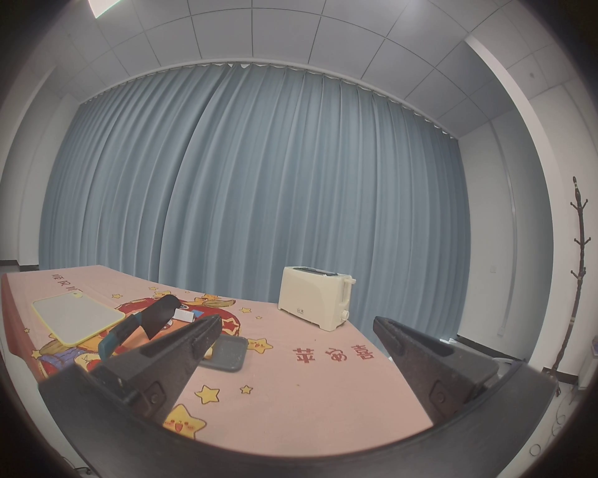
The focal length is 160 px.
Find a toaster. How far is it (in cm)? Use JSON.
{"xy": [316, 296], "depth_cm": 45.9}
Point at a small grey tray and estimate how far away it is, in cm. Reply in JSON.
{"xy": [229, 351], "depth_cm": 26.7}
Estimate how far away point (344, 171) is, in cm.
119.0
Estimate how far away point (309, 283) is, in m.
0.484
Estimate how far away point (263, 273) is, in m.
1.084
